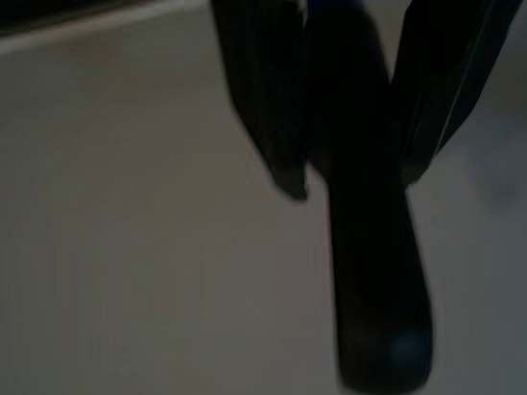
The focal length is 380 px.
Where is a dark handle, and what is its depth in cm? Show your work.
Position in the image: (368, 287)
Endpoints: (375, 174), (387, 394)
Size in the image = √((387 − 375)² + (394 − 174)²) = 220 px
Actual size ≈ 3.6 cm
Distance from the camera = focal length × actual size ÷ size in the image = 380 × 3.6 ÷ 220 = 6.2 cm
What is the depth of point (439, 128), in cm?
7.2
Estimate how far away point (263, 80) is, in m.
0.063
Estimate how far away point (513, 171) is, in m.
0.253
